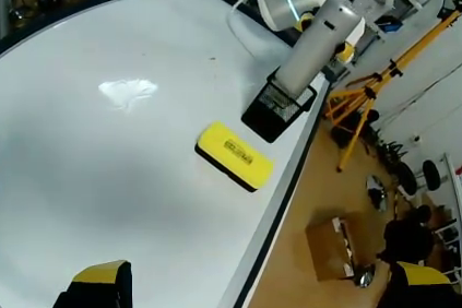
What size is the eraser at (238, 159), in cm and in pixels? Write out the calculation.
True span ≈ 11.4 cm
Endpoints: (202, 131), (266, 181)
Span in the image = √((266 - 202)² + (181 - 131)²) = 81 px
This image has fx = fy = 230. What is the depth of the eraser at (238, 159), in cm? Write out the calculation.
Depth = focal length · true span / span in the image = 230 · 11.4 / 81 = 32.4 cm
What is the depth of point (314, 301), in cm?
114.7
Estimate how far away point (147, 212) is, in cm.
24.2
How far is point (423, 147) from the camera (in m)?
2.396
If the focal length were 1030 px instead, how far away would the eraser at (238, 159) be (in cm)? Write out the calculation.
Depth = focal length · true span / span in the image = 1030 · 11.4 / 81 = 145.0 cm
